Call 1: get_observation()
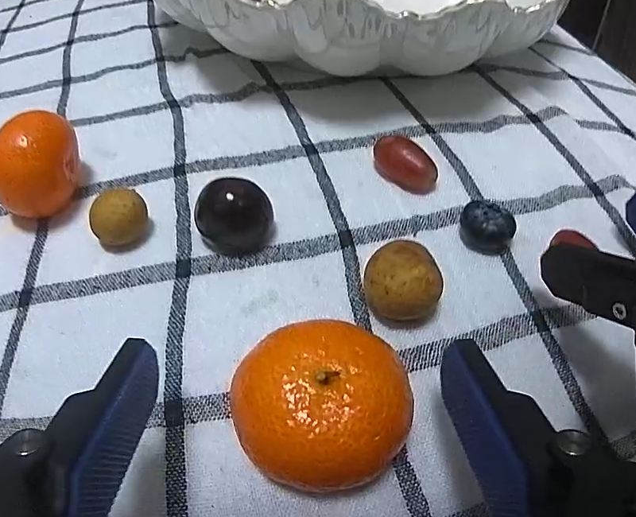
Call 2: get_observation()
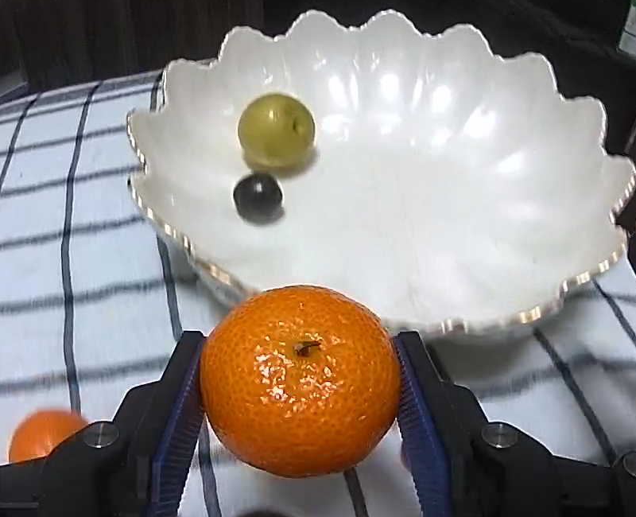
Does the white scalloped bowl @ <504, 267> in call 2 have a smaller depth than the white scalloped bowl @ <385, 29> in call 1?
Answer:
No
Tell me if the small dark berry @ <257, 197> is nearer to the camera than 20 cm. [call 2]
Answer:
No
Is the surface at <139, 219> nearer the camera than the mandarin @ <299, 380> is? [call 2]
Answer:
No
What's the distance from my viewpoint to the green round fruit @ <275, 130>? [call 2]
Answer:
28.7 cm
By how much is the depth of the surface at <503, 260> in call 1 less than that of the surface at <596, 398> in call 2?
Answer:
3.5 cm
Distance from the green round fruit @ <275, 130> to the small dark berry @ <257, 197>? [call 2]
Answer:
4.6 cm
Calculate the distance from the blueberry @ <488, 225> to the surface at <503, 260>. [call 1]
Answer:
1.6 cm
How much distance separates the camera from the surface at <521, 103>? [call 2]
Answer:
31.4 cm
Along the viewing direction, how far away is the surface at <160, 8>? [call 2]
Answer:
64.1 cm
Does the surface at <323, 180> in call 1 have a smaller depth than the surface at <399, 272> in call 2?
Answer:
Yes
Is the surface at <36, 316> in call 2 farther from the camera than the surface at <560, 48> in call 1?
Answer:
No
